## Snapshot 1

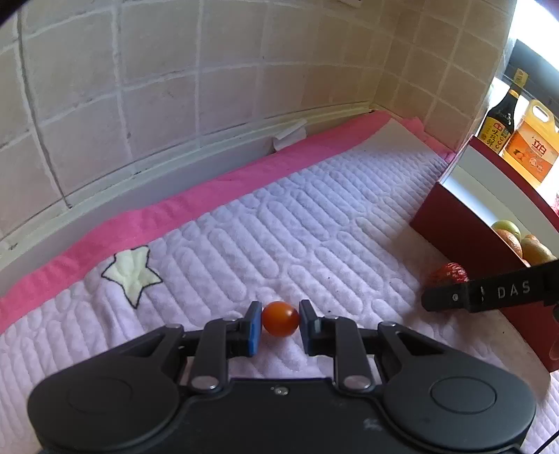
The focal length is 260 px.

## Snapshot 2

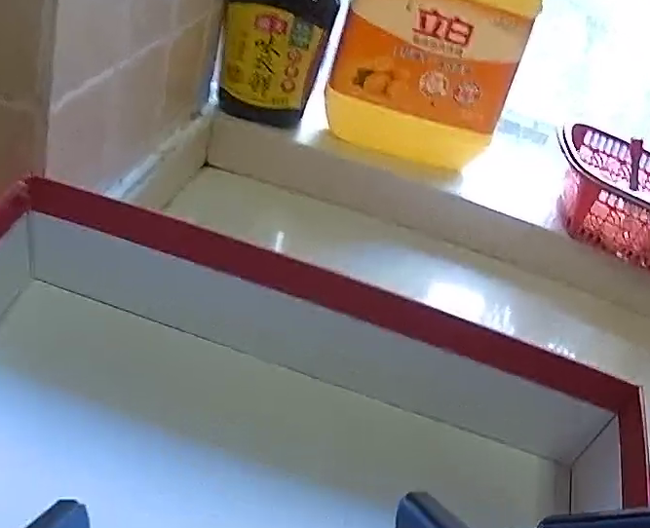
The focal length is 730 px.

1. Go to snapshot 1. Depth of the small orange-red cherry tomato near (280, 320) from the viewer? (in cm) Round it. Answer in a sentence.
The camera sees the small orange-red cherry tomato near (280, 320) at a depth of 13 cm.
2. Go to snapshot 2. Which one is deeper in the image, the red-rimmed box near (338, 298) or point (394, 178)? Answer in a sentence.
Checking point (394, 178) against the red-rimmed box near (338, 298), the farther from the camera turns out to be point (394, 178).
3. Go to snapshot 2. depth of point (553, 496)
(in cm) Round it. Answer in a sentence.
The distance from the camera to point (553, 496) comes out to 32 cm.
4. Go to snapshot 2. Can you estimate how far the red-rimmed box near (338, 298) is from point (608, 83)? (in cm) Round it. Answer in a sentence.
The real-world distance between point (608, 83) and the red-rimmed box near (338, 298) is approximately 45 cm.
